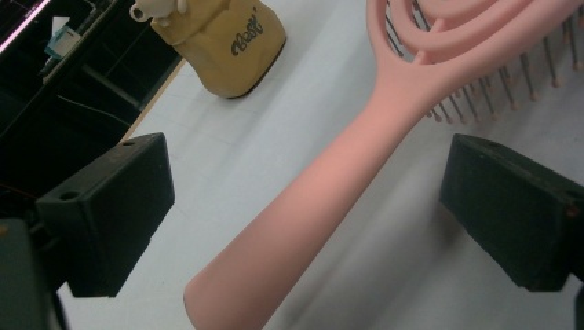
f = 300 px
The point at 238,310 closer than 0.1 ft to the lens? (yes/no)

No.

Depth of the point at 117,44 from the viewer in feet? A rough figure will do. Tell me briefly.

Somewhere near 5 ft.

What is the true 3D distance from the point at 130,73 to the point at 25,193 in feet? A rough figure will do. Answer in a sentence.

It comes to 3 ft.

